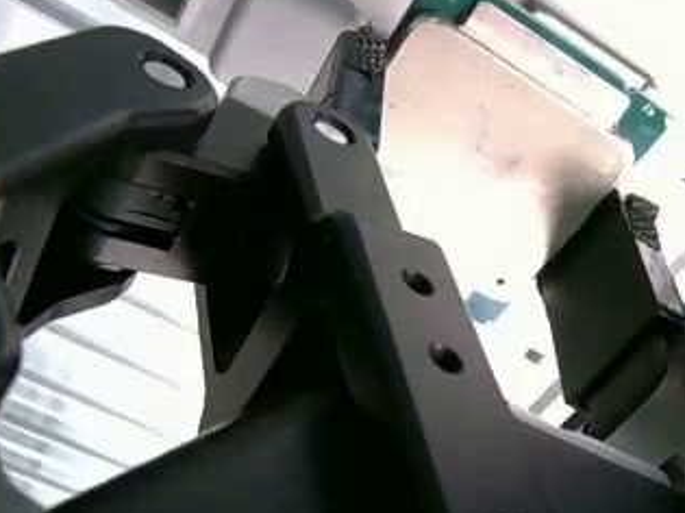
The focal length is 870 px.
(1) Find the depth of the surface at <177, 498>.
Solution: about 6.8 centimeters
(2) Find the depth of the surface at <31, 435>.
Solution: about 47.9 centimeters
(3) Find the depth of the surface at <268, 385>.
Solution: about 10.2 centimeters
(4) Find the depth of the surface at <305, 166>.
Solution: about 10.6 centimeters
